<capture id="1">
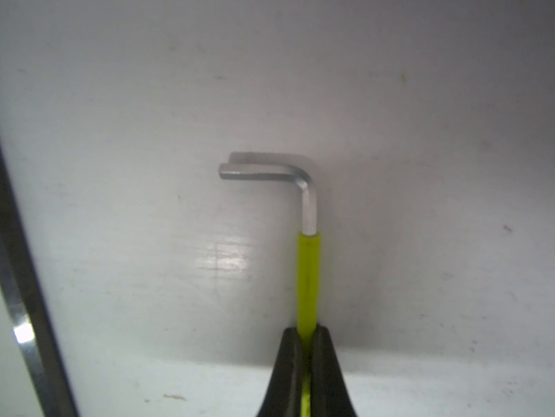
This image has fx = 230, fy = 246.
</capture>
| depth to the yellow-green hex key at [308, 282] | 7.4 centimetres |
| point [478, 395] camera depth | 8.5 centimetres |
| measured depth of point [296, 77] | 6.2 centimetres |
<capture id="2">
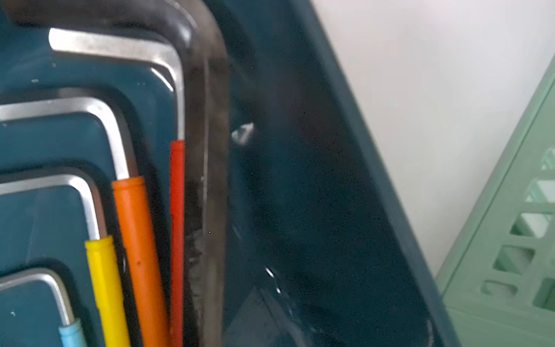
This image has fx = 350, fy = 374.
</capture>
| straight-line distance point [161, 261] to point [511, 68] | 24.1 centimetres |
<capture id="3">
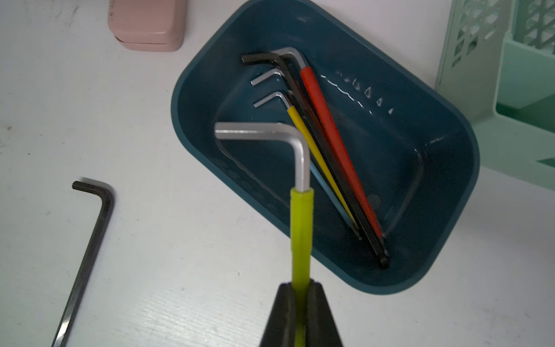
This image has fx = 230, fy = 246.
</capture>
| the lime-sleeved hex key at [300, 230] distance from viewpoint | 7.4 centimetres |
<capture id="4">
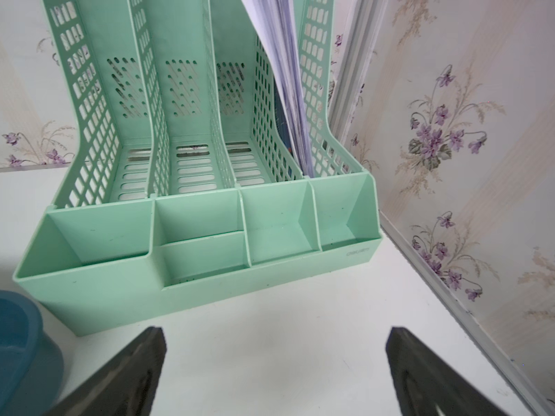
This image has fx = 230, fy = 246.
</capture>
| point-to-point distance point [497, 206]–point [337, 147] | 20.7 centimetres |
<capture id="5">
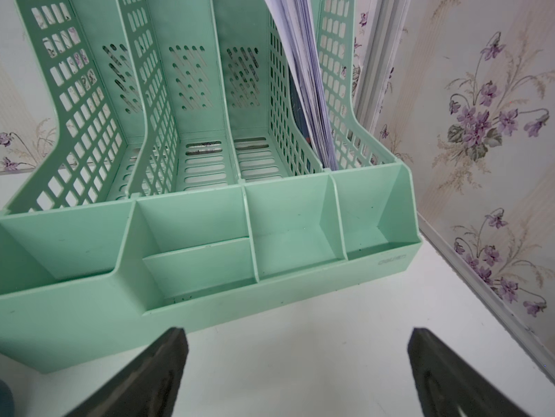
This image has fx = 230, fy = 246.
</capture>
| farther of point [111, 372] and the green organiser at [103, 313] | Point [111, 372] |
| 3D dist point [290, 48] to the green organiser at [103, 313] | 21.9 centimetres |
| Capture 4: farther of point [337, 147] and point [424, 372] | Point [337, 147] |
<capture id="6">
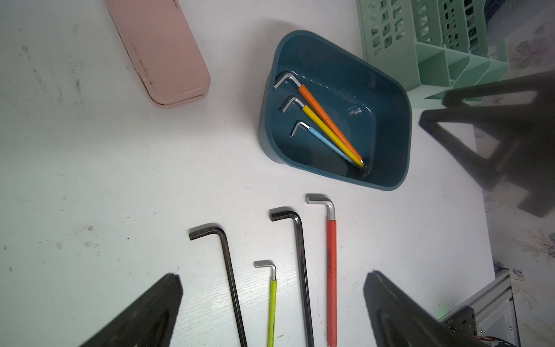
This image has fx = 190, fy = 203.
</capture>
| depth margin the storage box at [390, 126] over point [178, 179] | 10.2 centimetres |
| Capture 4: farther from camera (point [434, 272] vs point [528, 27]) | Point [434, 272] |
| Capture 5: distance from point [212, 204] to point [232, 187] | 2.2 centimetres |
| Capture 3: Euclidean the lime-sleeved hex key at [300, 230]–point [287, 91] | 20.1 centimetres |
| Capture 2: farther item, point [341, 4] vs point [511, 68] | Point [511, 68] |
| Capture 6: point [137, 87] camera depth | 22.6 centimetres |
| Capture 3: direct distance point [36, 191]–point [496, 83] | 42.7 centimetres |
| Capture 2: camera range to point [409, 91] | 21.0 centimetres |
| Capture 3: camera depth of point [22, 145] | 25.5 centimetres |
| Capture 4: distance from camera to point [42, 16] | 30.2 centimetres |
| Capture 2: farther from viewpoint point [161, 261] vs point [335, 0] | Point [335, 0] |
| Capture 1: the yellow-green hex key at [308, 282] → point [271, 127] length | 4.5 centimetres |
